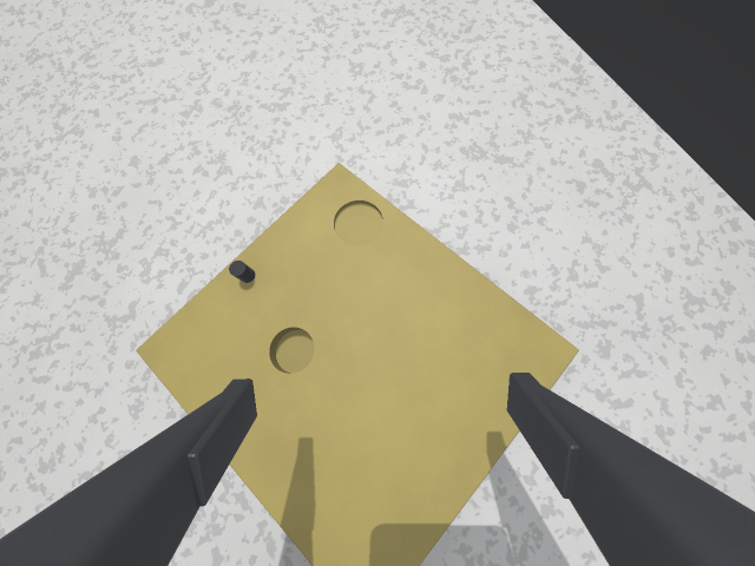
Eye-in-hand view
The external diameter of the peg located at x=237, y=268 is 1 centimetre.
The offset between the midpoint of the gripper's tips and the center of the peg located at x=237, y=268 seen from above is 11 centimetres.
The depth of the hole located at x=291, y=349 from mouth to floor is 1 centimetre.
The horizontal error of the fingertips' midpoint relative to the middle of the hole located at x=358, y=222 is 11 centimetres.
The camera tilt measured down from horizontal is 73°.
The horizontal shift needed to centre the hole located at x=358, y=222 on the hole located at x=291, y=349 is 9 centimetres.
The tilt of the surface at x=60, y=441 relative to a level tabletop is 0°.
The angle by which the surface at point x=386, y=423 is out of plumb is 90°.
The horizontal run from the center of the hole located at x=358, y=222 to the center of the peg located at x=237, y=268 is 8 centimetres.
